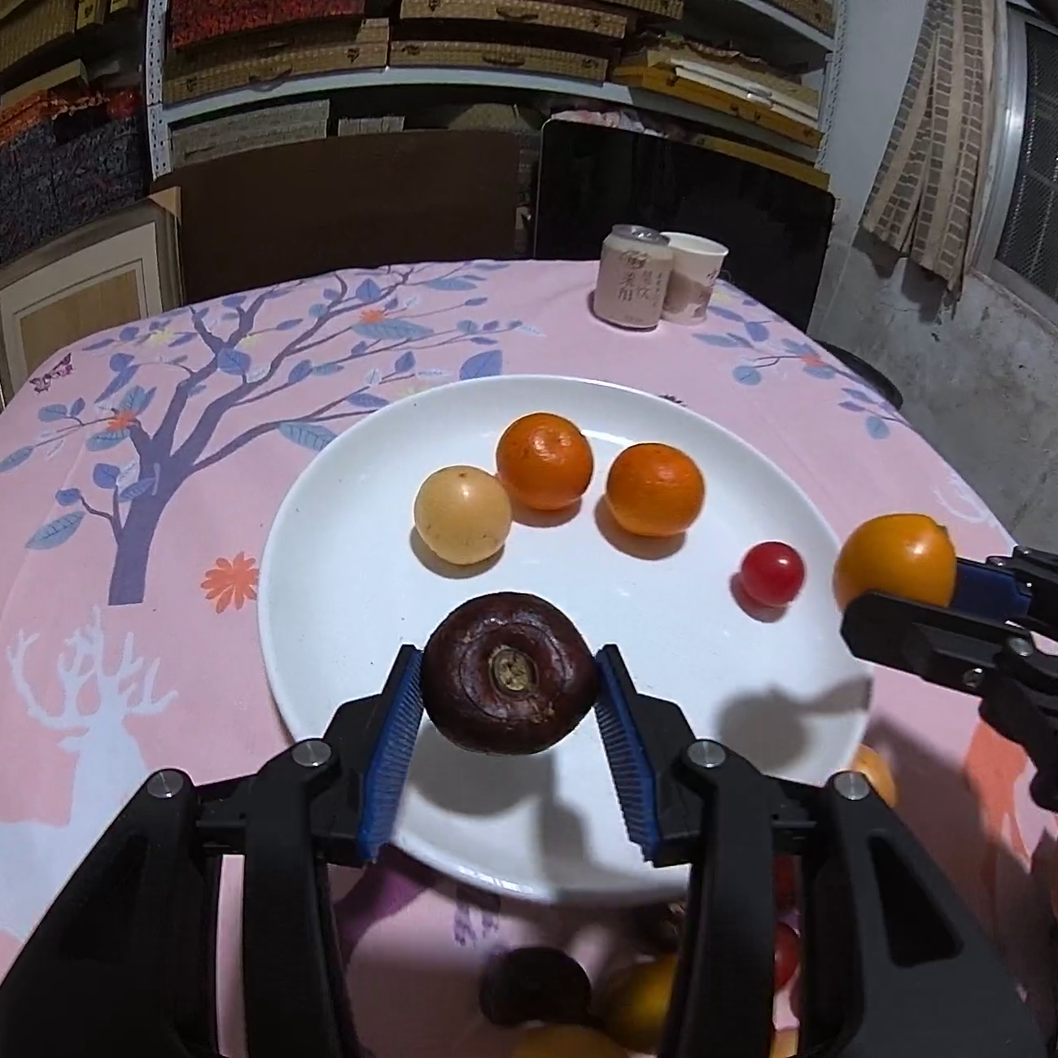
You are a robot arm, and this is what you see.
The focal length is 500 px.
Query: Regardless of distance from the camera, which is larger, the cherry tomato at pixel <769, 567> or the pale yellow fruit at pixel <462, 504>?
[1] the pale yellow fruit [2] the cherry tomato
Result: 1
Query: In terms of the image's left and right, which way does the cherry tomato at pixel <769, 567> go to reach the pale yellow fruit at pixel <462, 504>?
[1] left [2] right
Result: 1
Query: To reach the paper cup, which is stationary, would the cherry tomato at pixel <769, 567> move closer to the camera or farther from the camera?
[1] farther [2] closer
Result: 1
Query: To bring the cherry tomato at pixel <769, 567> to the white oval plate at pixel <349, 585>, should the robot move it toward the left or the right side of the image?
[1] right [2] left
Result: 2
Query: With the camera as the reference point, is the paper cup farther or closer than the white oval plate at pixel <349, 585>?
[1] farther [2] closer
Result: 1
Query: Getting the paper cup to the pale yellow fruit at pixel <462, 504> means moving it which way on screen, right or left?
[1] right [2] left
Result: 2
